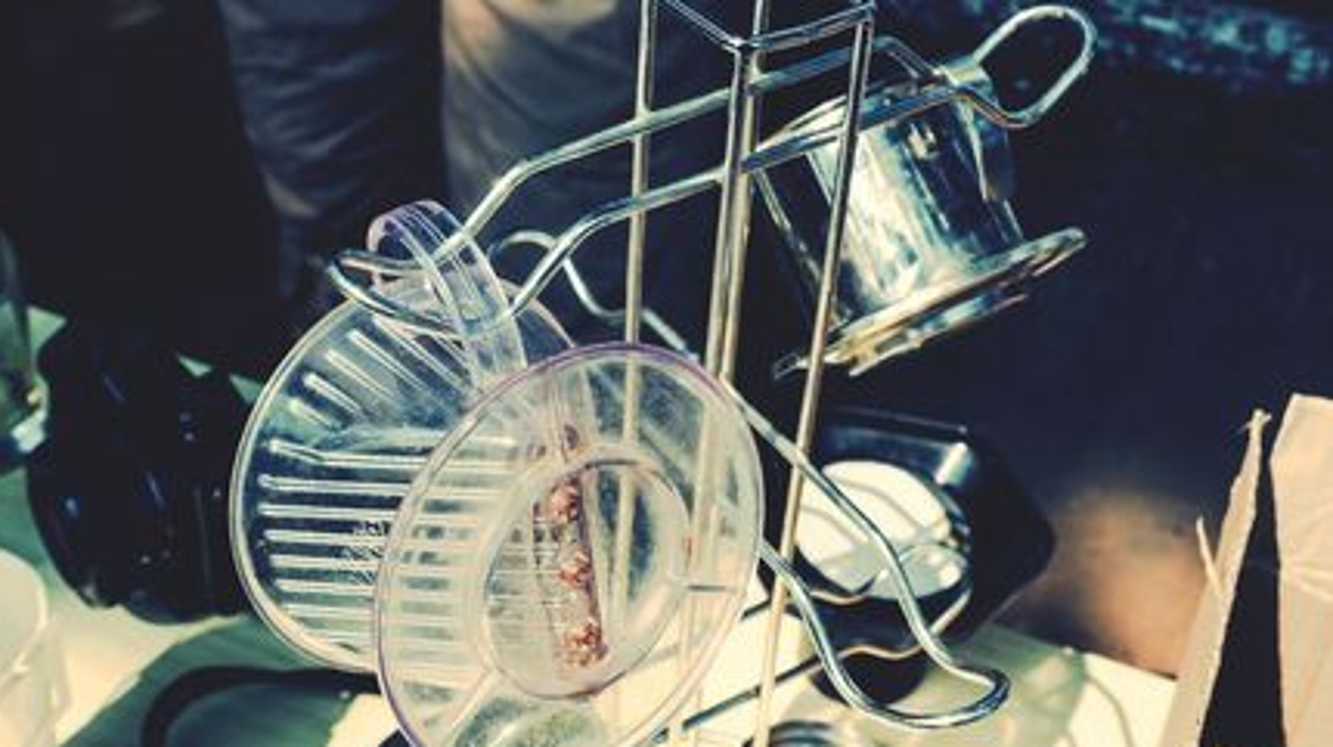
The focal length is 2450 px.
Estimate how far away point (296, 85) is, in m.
0.863
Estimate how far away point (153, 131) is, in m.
1.162
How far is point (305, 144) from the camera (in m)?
0.882
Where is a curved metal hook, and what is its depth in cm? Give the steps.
Location: (903, 605)
Opposite edges: (733, 392), (956, 723)
Apparent size = √((956 − 733)² + (723 − 392)²) = 399 px
True size ≈ 9.7 cm
Distance = focal length × true size / apparent size = 2450 × 9.7 / 399 = 59.6 cm
